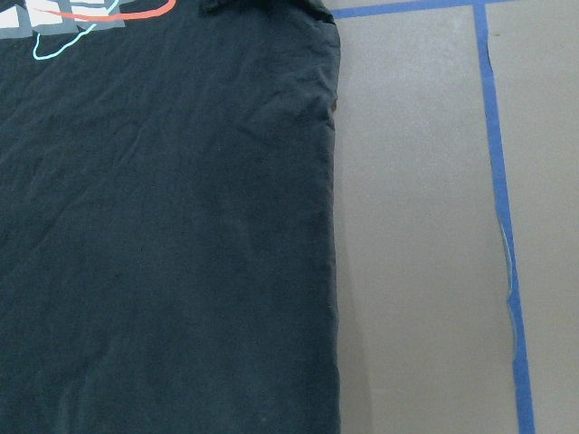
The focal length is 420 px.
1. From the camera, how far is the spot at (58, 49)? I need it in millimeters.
412 mm
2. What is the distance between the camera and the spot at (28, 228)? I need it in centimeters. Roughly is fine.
36 cm
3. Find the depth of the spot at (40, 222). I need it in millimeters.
364 mm
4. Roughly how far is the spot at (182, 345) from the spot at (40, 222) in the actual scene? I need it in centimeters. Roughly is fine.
17 cm
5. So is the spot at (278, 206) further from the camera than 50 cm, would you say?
no
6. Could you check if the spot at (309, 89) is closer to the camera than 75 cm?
yes
